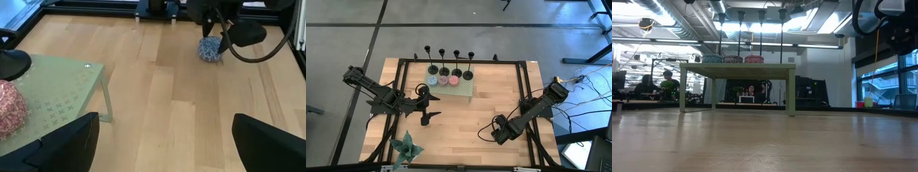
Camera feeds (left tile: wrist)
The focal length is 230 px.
To center the gripper on the tin at (210, 49), go left or right? Tell me briefly.
=> From what I can see, right.
